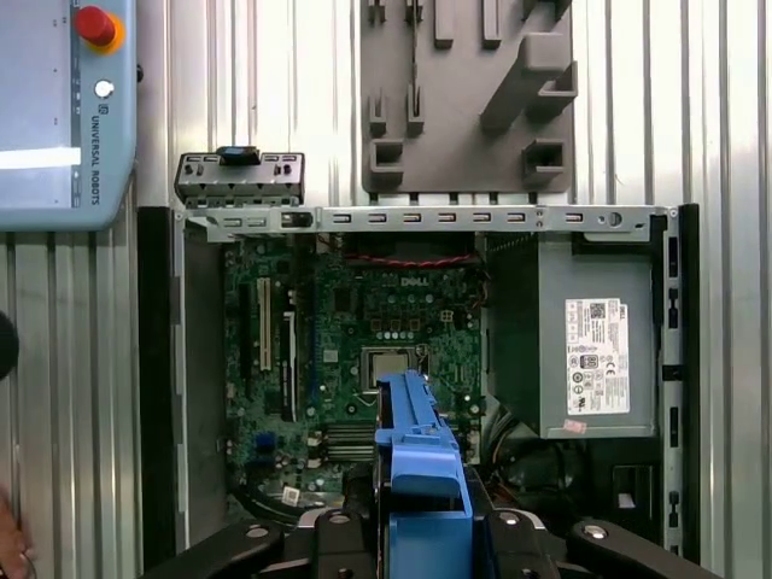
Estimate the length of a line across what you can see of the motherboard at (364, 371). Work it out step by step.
True span ≈ 24.4 cm
Endpoints: (227, 371), (483, 371)
Apparent span = 483 − 227 = 256 px
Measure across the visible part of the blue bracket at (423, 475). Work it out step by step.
True span ≈ 1.9 cm
Endpoints: (391, 479), (462, 472)
Apparent span = √((462 − 391)² + (479 − 472)²) = 71 px
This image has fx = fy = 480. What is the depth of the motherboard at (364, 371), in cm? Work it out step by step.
Depth = focal length × true span / apparent span = 480 × 24.4 / 256 = 45.8 cm
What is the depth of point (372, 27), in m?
0.46
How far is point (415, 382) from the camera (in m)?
0.21
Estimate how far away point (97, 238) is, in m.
0.47
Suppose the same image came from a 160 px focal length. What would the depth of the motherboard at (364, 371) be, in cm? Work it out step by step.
Depth = focal length × true span / apparent span = 160 × 24.4 / 256 = 15.2 cm
